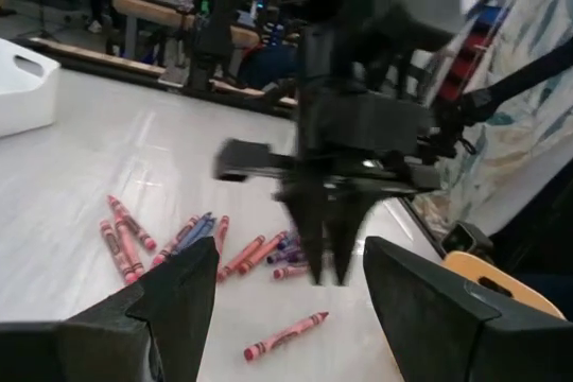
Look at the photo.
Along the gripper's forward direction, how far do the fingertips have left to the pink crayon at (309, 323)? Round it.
Approximately 15 cm.
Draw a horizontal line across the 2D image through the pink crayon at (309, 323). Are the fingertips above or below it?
Above.
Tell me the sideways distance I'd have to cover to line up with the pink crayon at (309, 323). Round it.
Right: 3 cm.
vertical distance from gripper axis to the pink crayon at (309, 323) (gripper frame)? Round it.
Down: 15 cm.
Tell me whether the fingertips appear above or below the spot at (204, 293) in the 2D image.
Above.
